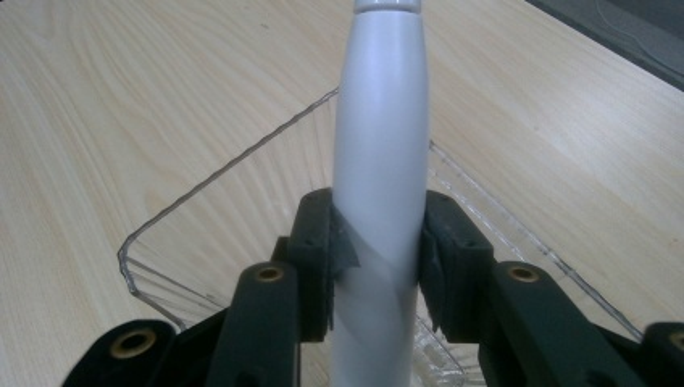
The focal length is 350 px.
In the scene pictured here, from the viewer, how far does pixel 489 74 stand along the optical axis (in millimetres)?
277

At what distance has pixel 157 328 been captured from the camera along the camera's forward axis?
0.060m

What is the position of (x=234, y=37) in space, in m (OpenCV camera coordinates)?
(-0.091, -0.133, 0.299)

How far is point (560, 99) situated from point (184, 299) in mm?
295

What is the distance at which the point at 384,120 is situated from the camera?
83 mm

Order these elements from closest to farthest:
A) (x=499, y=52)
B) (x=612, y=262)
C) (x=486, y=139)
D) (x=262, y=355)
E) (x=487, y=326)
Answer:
(x=262, y=355) < (x=487, y=326) < (x=612, y=262) < (x=486, y=139) < (x=499, y=52)

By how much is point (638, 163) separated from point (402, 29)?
24.5 cm

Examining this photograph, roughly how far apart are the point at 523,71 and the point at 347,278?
0.265m

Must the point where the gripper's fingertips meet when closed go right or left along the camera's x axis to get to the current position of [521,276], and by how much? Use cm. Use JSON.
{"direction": "right", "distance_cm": 2.7}

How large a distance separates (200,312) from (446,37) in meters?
0.280

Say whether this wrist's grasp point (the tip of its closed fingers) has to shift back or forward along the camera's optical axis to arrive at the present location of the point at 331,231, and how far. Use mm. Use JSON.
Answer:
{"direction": "back", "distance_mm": 27}

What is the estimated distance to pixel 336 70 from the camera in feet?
0.919

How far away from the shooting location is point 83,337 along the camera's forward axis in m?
0.188

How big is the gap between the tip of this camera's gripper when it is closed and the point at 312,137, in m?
0.144

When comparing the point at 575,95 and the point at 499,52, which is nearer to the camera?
the point at 575,95

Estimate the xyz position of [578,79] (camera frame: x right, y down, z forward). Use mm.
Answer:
(187, -90, 275)

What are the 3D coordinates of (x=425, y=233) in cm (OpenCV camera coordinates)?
(2.1, 1.0, 8.9)

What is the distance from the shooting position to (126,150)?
245 millimetres

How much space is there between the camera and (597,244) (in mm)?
210

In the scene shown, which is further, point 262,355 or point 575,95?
point 575,95

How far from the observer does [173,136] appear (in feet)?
0.822

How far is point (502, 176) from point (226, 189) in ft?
0.598

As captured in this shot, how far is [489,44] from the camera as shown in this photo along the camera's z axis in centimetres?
29.4

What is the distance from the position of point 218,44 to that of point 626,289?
0.336 meters

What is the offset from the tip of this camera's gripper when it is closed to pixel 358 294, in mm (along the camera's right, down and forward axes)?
(-4, 20, -22)

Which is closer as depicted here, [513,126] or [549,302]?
[549,302]

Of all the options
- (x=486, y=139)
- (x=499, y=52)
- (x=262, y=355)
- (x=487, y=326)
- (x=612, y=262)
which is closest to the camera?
(x=262, y=355)
